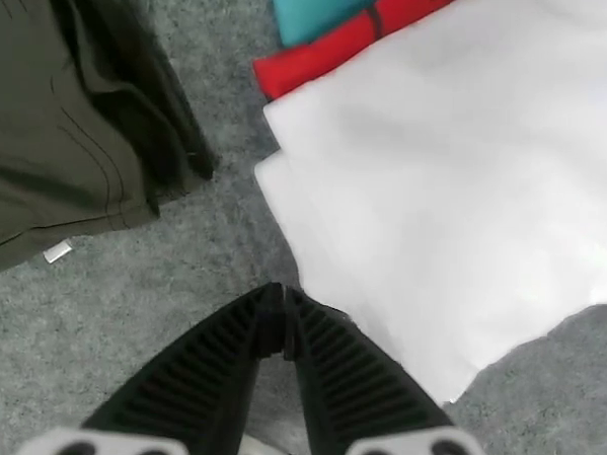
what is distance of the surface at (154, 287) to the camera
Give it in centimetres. 24.6 centimetres from the camera.
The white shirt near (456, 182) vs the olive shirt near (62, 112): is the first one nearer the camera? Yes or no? yes
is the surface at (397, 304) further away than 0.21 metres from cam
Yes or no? no
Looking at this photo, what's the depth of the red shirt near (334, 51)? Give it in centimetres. That's 16.2 centimetres.
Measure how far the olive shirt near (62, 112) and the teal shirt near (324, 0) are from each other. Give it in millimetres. Just about 129 millimetres.
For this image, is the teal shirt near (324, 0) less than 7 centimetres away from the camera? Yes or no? no
